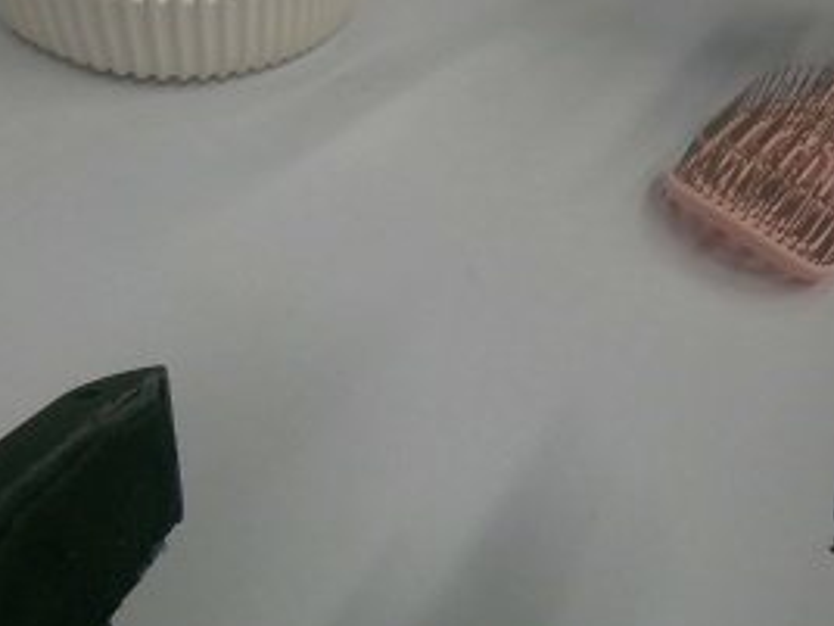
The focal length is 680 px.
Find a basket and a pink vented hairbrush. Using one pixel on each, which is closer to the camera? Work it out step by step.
Basket: pixel (147, 26), depth ≈ 22.8 cm
Pink vented hairbrush: pixel (788, 166), depth ≈ 27.5 cm
Comparison: 22.8 < 27.5
Closer to the camera: basket
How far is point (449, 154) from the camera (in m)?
0.261
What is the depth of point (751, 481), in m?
0.190
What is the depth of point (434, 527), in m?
0.164
